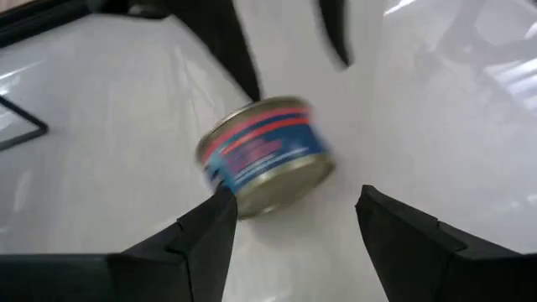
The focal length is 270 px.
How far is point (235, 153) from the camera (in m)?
0.152
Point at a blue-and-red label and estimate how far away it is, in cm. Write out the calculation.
Pixel: (271, 139)
Endpoints: (205, 173), (309, 125)
Size in the image = sqrt((309 - 205)^2 + (173 - 125)^2) = 115 px
Real size ≈ 6.9 cm
Depth = focal length * real size / size in the image = 270 * 6.9 / 115 = 16.2 cm
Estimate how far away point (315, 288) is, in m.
0.181
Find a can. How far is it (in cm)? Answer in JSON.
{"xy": [263, 156], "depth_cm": 14.7}
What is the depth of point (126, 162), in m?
0.265
